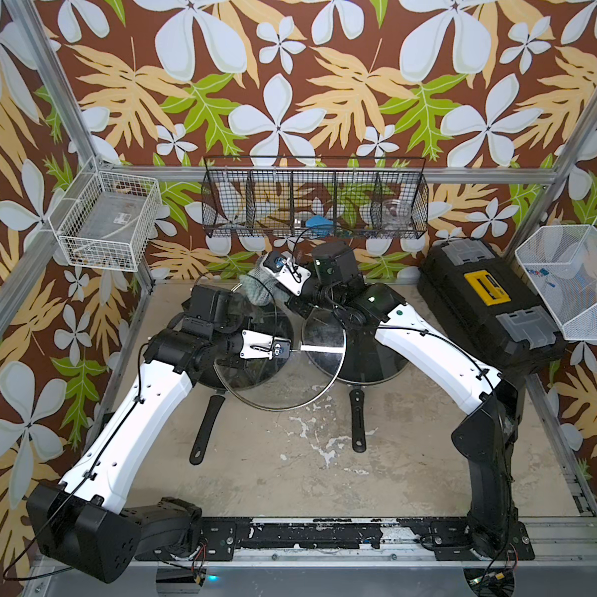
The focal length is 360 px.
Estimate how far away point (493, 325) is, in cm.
90.8
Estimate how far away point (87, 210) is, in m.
0.877
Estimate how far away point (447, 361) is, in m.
0.521
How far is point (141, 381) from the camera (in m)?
0.480
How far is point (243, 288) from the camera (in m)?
0.763
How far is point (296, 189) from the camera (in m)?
0.988
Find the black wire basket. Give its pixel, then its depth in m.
(280, 196), 1.012 m
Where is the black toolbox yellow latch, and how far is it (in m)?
(483, 298), 0.950 m
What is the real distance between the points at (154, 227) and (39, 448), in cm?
65.4
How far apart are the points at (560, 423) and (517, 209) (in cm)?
60.5
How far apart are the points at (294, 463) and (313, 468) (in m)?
0.046
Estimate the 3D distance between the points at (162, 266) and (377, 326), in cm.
91.7
